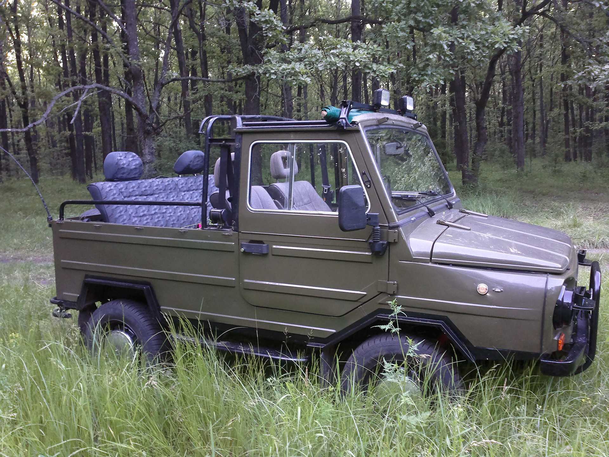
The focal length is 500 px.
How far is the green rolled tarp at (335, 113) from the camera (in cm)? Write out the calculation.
Opposite edges: (323, 107), (370, 113)
Real size: about 32.4 cm
Apparent size = sqrt((370 - 323)^2 + (113 - 107)^2) = 47 px
Depth = focal length * real size / apparent size = 500 * 32.4 / 47 = 344.7 cm
